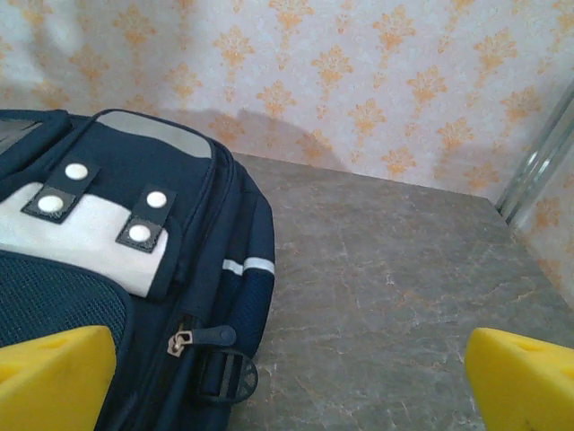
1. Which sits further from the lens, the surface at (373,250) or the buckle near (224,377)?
the surface at (373,250)
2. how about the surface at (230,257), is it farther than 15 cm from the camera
yep
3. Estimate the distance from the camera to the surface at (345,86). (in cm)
51.9 cm
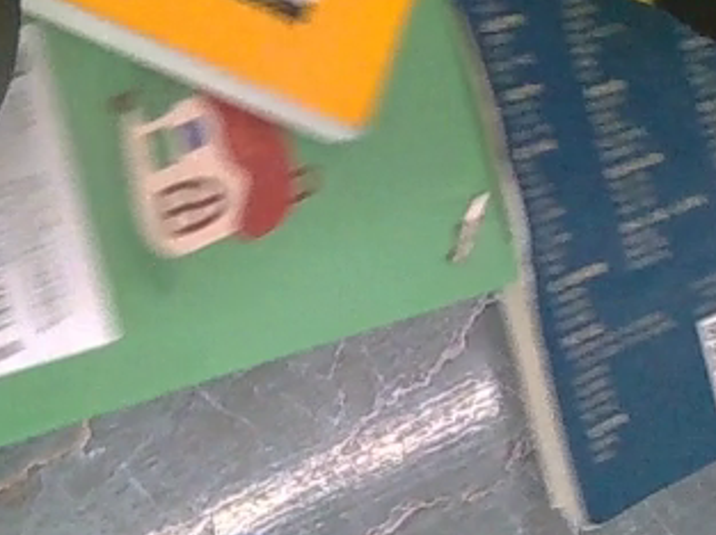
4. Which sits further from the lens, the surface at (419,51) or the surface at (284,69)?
the surface at (419,51)
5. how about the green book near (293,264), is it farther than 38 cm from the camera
nope
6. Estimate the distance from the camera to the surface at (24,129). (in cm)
18.2 cm
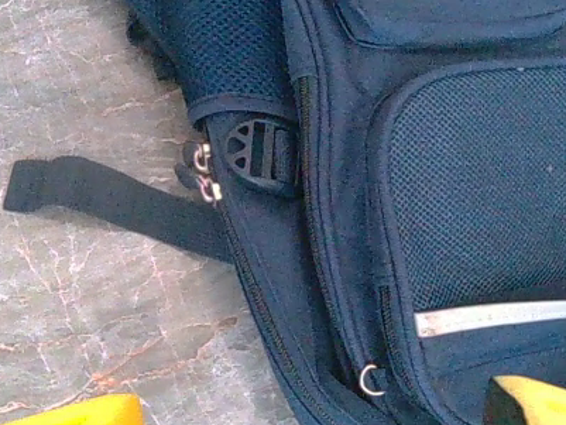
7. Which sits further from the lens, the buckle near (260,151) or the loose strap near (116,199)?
the loose strap
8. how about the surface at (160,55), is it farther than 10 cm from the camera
yep
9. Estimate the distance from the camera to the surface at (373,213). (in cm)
21.4 cm
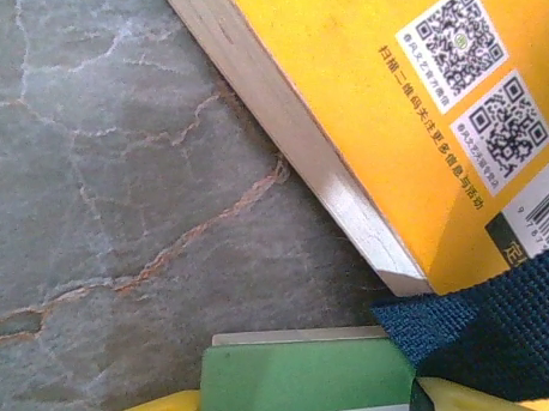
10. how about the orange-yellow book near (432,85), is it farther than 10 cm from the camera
nope
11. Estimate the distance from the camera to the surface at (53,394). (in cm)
8.6 cm
